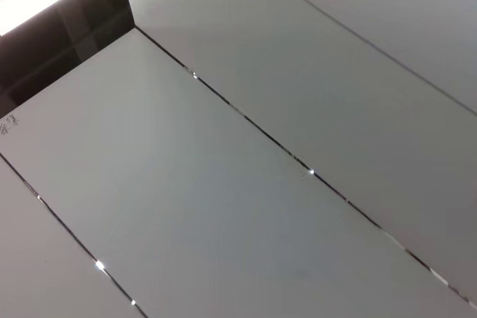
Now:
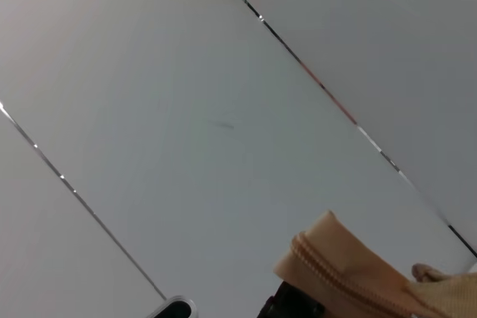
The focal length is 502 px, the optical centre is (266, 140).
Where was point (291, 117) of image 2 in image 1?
[363, 261]
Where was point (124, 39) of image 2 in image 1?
[213, 209]
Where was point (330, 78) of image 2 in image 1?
[392, 222]
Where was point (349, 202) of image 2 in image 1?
out of view
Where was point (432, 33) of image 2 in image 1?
[475, 174]
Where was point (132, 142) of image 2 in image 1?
[225, 299]
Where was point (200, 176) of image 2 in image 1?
out of view
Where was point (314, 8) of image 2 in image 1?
[368, 165]
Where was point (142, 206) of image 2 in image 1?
out of view
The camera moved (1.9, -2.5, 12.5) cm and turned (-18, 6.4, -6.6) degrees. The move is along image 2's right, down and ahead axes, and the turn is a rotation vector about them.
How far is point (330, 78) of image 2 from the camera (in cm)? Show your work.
Match in image 1: (392, 222)
Lens distortion: small
With the camera's turn undone = (392, 222) rotated by (18, -6.4, 6.6) degrees = (332, 74)
Parallax in y = 74 − 78 = -4 px, too small to triangulate
Estimated depth ≈ 79.0 cm
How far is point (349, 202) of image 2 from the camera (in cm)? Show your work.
Match in image 1: out of view, so can't triangulate
Estimated depth ≈ 79.5 cm
